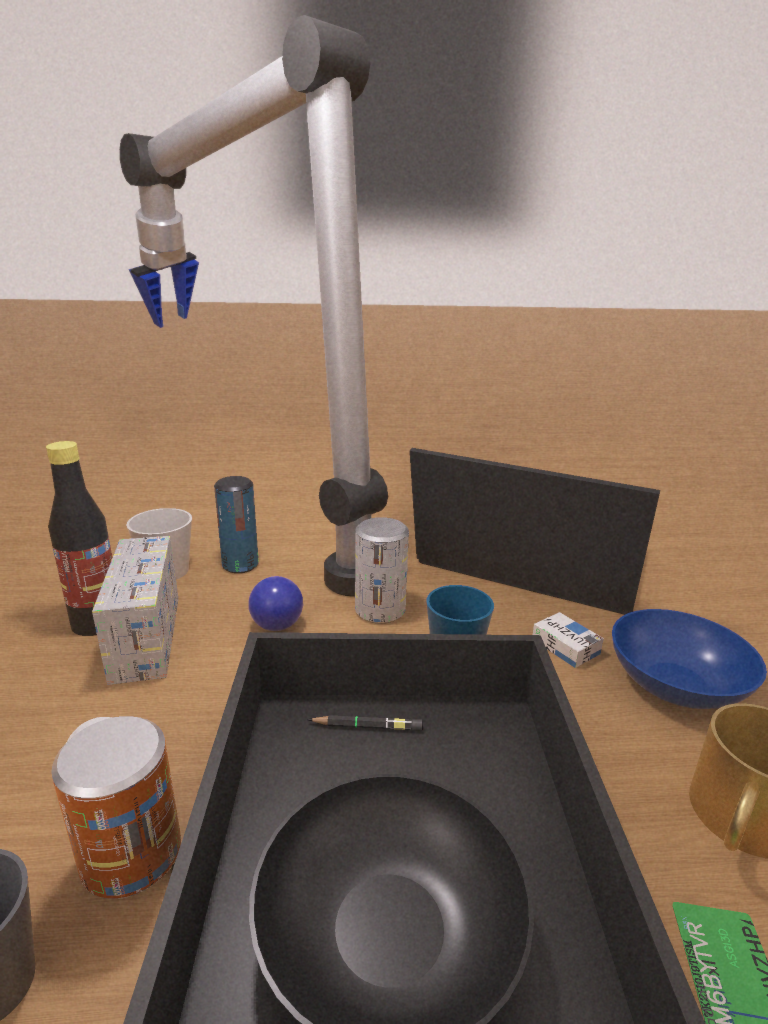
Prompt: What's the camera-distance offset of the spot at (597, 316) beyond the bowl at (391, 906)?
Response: 3.87 m

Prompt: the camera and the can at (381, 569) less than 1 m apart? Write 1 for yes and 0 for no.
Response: 1

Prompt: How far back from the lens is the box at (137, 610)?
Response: 0.62 m

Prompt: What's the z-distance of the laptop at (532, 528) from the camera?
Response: 0.78 m

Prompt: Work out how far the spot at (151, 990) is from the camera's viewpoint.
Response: 0.32 m

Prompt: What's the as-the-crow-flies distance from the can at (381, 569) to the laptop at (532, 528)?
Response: 0.21 m

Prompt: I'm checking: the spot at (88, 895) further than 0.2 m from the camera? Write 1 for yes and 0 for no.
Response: 1

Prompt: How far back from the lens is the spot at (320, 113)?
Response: 0.63 m

